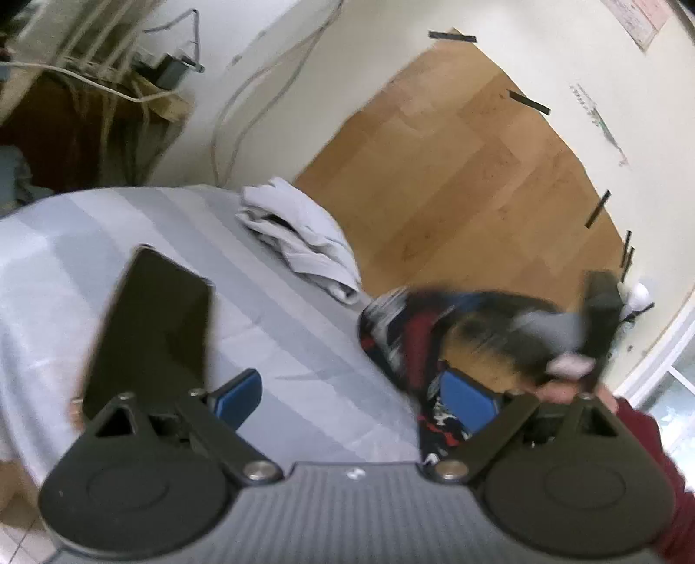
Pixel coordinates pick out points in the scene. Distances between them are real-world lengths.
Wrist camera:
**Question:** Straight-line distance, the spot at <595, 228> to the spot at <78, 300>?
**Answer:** 36.1 inches

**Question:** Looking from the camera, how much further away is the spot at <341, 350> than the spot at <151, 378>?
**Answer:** 8.6 inches

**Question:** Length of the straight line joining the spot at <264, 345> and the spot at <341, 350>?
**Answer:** 4.9 inches

